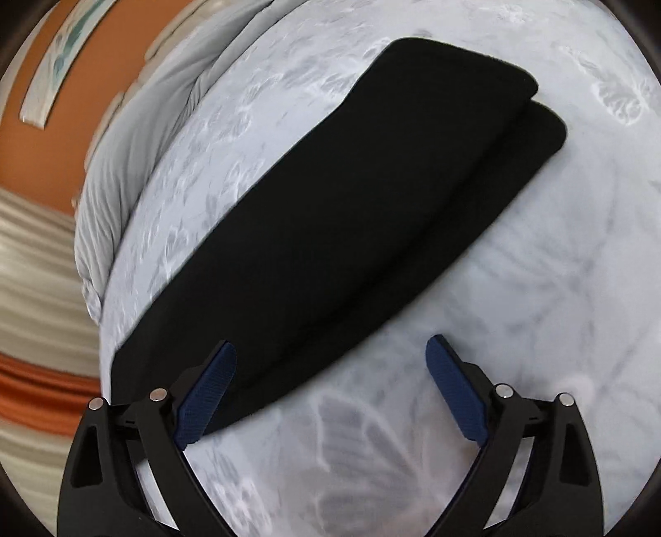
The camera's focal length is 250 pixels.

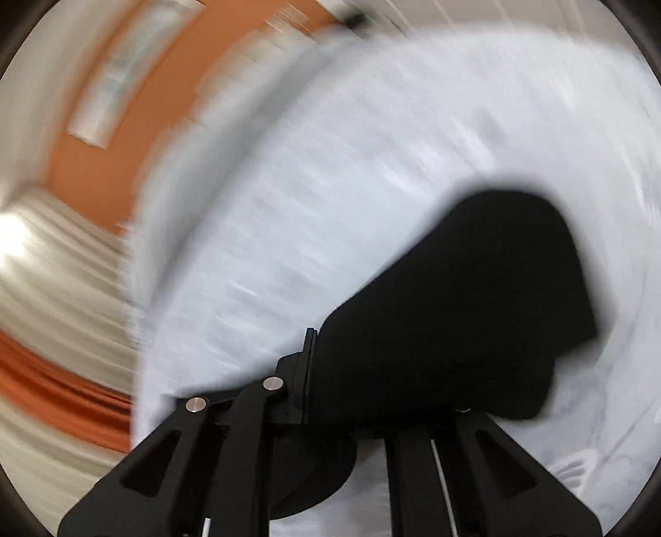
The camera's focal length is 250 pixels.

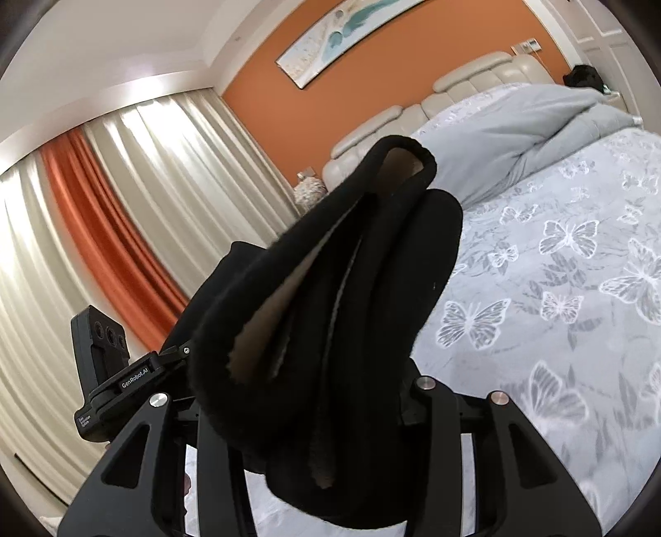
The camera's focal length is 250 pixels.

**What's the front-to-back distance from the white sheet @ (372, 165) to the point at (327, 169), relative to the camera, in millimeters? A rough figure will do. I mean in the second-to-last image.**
approx. 70 mm

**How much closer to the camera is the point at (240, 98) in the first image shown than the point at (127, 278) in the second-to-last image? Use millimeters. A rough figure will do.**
534 mm

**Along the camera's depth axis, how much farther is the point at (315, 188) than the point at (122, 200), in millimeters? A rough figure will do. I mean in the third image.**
approx. 910 mm

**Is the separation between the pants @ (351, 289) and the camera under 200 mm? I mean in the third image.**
yes

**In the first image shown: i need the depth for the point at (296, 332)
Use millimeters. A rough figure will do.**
approx. 134 mm

